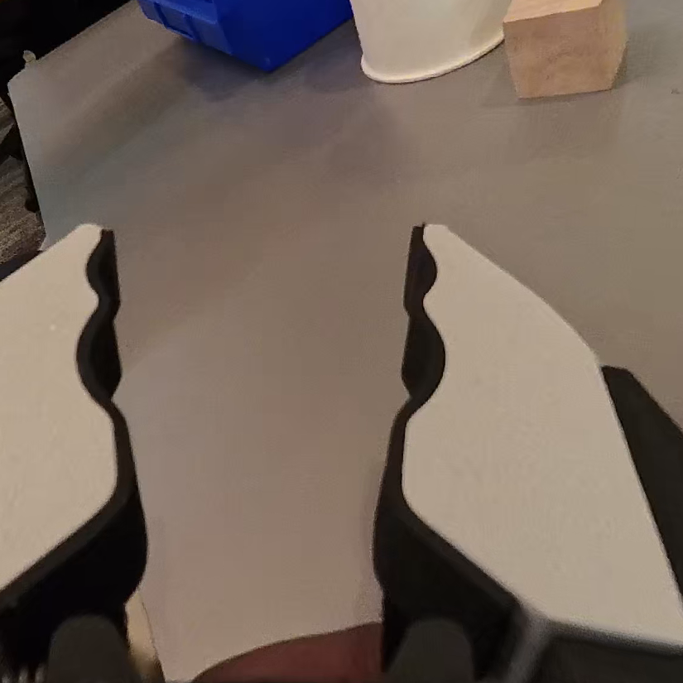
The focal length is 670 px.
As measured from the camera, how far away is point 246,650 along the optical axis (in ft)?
0.615

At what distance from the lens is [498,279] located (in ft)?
0.363

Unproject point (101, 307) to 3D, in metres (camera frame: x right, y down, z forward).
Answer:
(-0.037, -0.005, 0.097)

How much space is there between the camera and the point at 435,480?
78mm

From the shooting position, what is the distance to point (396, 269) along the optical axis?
10.36 inches

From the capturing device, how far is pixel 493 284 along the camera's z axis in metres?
0.110

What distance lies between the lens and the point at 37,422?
0.258 feet

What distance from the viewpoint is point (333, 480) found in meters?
0.212

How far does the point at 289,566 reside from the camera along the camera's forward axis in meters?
0.199

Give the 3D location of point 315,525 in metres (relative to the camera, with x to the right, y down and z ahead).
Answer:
(-0.010, 0.053, 0.205)

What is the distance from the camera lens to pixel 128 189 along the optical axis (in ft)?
1.306
